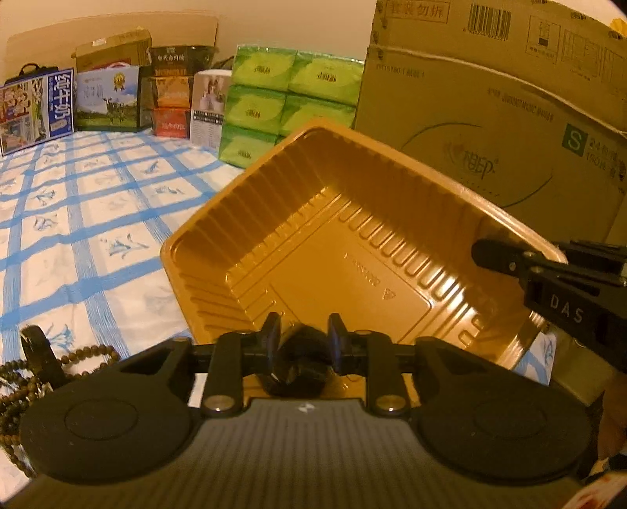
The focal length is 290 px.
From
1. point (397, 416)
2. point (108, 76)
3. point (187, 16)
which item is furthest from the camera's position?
point (187, 16)

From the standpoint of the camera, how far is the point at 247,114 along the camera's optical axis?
512 mm

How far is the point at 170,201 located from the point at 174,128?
39.1 cm

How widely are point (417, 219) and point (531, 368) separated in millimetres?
228

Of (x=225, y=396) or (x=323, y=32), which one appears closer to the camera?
(x=225, y=396)

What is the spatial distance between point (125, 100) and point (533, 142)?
931mm

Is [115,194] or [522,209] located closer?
[522,209]

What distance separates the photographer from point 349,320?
0.755 feet

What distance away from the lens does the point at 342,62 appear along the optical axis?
0.411 meters

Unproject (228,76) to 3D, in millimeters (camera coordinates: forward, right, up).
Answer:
(523, -164, 359)

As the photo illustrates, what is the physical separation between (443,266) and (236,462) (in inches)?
8.55

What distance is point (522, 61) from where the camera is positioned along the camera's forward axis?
208 millimetres

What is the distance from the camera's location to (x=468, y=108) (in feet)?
0.939

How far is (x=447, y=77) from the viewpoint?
0.950 feet

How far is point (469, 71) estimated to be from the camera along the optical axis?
26.5 centimetres

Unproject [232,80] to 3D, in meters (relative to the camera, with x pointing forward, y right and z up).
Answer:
(0.496, -0.144, 0.328)

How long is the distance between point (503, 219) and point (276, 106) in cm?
44.5

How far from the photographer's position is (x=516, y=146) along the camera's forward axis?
258 millimetres

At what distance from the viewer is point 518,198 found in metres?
0.277

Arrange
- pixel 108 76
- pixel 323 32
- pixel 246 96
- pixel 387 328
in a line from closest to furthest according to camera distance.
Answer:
pixel 387 328
pixel 246 96
pixel 108 76
pixel 323 32

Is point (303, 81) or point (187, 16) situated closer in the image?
point (303, 81)

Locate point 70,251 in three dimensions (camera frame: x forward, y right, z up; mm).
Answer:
(274, -291, -5)

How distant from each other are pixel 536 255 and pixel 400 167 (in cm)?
12.2
